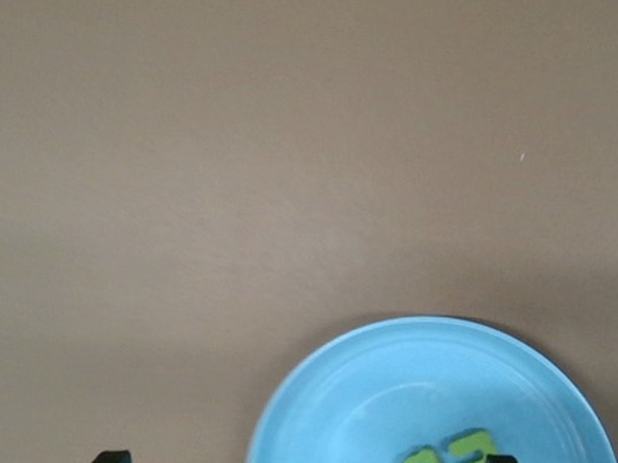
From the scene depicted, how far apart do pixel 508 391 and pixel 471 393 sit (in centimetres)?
2.0

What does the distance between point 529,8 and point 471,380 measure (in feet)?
0.690

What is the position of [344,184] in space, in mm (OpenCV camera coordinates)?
(21, -27, 348)

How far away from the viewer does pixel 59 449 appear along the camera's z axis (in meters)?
0.379

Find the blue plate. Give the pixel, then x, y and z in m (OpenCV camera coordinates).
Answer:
[571,408], at (0.137, 0.093, 0.298)

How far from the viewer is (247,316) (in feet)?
1.172

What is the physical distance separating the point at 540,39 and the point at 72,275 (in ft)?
1.030

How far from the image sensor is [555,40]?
0.327 meters

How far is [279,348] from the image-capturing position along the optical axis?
13.85 inches

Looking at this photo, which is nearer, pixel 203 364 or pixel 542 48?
pixel 542 48

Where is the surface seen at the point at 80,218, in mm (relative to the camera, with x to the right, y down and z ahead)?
(-143, -8, 384)

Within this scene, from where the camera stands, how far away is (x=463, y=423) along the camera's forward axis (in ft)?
1.050

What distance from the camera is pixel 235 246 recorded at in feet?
1.184

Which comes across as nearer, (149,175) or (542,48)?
(542,48)

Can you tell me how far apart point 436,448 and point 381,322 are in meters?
0.081

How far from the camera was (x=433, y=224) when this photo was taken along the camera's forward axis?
1.103 ft

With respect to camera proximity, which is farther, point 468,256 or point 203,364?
point 203,364

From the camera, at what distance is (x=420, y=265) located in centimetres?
33.7
